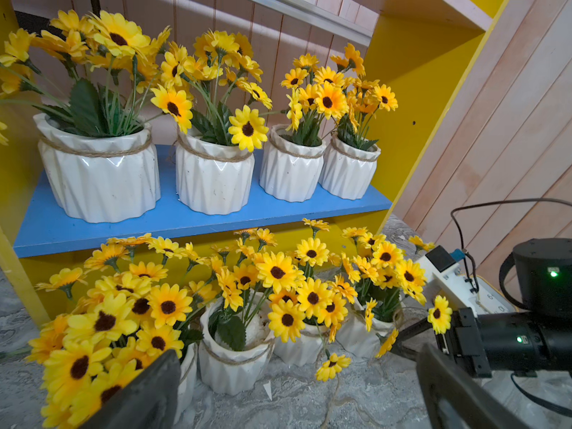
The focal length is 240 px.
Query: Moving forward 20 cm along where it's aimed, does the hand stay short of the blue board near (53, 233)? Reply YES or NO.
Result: NO.
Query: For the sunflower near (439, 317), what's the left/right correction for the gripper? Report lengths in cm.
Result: I'd say 16.3 cm to the right.
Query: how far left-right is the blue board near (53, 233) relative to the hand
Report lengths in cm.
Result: 21.8 cm to the left, more or less.
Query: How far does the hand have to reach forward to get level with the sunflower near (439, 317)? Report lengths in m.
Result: I'd say 0.138 m.
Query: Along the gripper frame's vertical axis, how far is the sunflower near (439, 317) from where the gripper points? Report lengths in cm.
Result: Move 13.4 cm down.
